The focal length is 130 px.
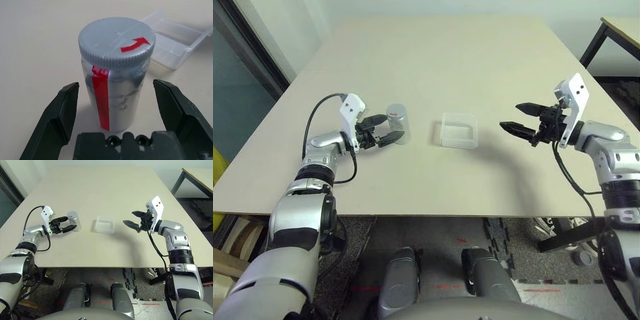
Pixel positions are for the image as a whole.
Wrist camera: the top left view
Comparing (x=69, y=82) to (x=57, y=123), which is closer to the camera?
(x=57, y=123)

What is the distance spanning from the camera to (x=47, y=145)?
2.89 inches

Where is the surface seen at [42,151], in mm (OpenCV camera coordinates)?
(-34, 37, 68)

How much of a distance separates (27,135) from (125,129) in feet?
0.409

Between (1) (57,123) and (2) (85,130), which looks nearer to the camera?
(1) (57,123)

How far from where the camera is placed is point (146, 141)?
6.3 cm

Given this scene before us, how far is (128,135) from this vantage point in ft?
0.210

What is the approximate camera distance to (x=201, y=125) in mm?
70

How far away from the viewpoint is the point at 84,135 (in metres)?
0.065

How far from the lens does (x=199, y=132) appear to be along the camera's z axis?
7.1 centimetres

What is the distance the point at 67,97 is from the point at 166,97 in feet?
0.243

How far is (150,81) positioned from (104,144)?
6.59 inches

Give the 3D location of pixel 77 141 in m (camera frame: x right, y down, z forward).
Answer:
(-0.014, 0.029, 0.062)

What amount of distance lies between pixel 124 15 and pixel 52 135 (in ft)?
1.168

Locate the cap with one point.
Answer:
(117, 40)

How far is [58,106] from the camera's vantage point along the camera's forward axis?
0.086 metres

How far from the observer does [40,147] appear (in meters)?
0.067
